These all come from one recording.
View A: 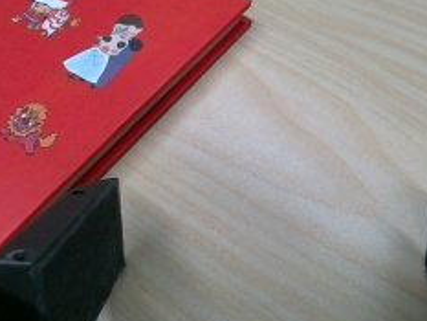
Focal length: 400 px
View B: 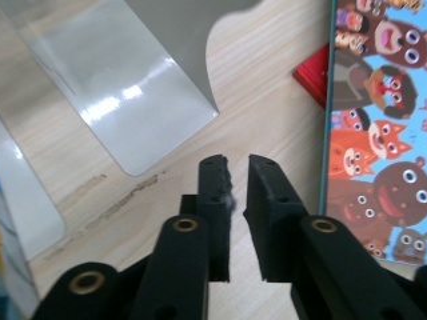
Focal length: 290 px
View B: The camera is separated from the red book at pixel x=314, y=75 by 24cm.
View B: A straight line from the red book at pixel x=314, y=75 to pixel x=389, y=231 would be 13cm long.
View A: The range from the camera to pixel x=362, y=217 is 10cm.
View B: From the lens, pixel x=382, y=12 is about 24cm away.
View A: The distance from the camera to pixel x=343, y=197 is 11cm.
